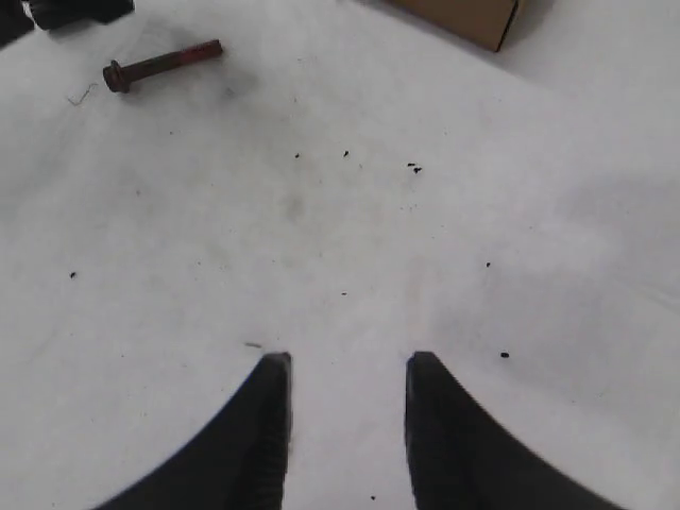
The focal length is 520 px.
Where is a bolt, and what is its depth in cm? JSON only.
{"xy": [119, 77], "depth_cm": 31.5}
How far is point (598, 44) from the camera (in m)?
0.31
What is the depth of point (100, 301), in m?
0.30
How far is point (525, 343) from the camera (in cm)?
28.6
